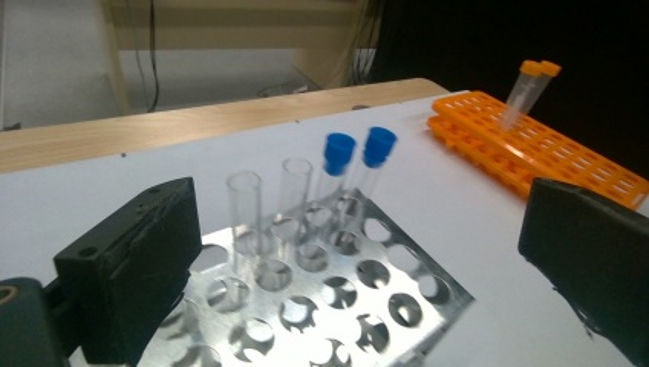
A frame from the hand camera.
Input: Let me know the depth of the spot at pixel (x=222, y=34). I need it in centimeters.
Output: approx. 146.3 cm
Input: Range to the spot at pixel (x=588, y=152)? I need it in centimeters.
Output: approx. 41.1 cm
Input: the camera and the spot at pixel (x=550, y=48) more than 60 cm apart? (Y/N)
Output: Y
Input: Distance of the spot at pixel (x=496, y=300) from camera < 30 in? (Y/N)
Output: Y
